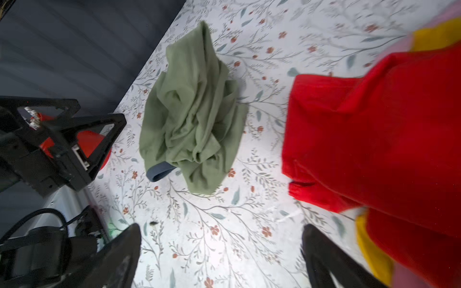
Does the bright red cloth seen at x=372, y=151 lie left or right of the jaws? -> right
Is the olive-green cloth seen at x=194, y=114 located at the right of the gripper, in this picture? True or false? -> false
In the image, to point at the bright red cloth seen at x=372, y=151, up or down for the end effector? -> up
The bright red cloth seen at x=372, y=151: how far in front of the fingers, along the direction the hand points (centimeters)? Just the number. -> 6.7
